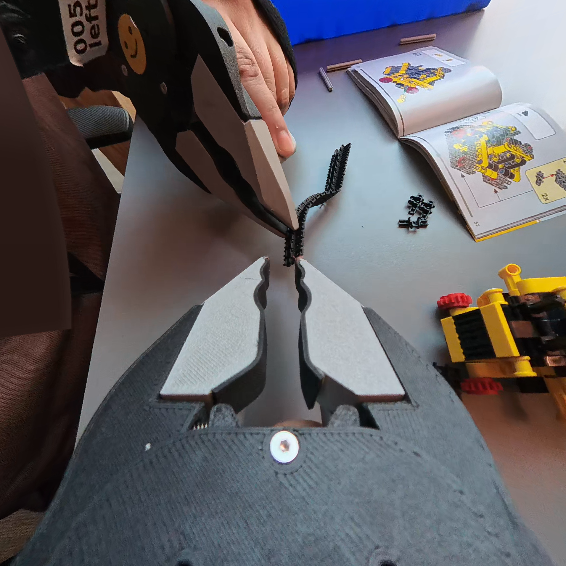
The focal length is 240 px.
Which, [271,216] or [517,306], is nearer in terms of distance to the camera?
[517,306]

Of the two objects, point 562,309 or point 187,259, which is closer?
point 562,309

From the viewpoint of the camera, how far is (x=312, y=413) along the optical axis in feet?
0.469

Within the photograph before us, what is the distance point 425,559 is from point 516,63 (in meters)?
0.407

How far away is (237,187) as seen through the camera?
158 mm

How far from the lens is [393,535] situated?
0.039m

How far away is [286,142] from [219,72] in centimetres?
5.1

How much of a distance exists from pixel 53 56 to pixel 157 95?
0.159ft

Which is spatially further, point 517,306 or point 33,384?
point 33,384

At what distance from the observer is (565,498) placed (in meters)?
0.118

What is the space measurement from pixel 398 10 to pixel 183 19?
0.309m

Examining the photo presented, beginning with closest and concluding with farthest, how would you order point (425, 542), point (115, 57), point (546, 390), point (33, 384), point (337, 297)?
point (425, 542) → point (337, 297) → point (546, 390) → point (115, 57) → point (33, 384)

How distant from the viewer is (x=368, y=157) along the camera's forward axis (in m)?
0.217

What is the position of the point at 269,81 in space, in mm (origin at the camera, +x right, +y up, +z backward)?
(-9, 135, -160)

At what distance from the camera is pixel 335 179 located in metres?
0.195

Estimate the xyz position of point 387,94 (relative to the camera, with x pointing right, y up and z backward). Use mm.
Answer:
(98, 178, -225)

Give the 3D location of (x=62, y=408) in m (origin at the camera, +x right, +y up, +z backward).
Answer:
(-0.196, -0.112, -0.213)

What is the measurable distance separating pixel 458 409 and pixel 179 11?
0.200 m

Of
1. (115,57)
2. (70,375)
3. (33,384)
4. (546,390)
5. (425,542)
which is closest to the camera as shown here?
(425,542)

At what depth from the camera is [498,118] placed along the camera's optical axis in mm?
197

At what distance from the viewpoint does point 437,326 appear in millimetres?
155

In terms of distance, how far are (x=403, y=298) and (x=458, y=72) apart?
23.5 cm

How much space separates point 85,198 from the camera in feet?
0.780
